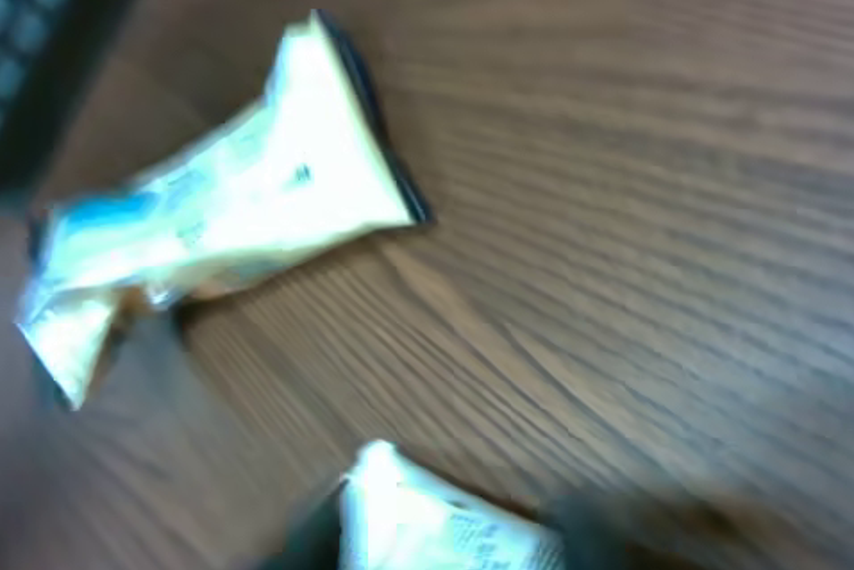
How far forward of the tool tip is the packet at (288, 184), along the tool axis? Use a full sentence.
Looking down the gripper's axis, the fingertips are behind the packet at (288, 184) by 16.2 centimeters.
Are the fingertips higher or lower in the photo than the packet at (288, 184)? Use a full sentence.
The fingertips are lower in the photo.
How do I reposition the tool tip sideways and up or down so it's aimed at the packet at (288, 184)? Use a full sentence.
To center the packet at (288, 184) on the tool axis, the gripper moves 6.6 centimeters left and 1.6 centimeters up.
